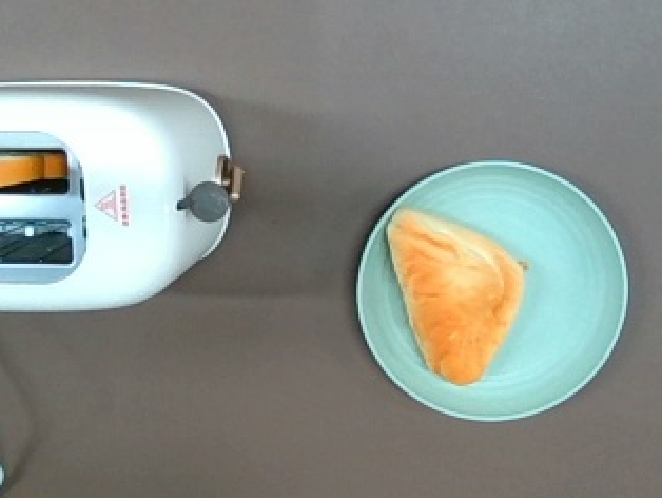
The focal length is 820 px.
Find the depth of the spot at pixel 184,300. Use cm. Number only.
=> 64.7
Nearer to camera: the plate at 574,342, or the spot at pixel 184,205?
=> spot at pixel 184,205
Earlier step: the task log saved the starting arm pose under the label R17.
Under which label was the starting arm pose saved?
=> R17
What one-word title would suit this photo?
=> Breakfast
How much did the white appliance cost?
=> Can't tell from the photo.
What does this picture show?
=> A white toaster sits on a grey-brown surface beside a pale green plate holding a triangular piece of golden-brown bread.
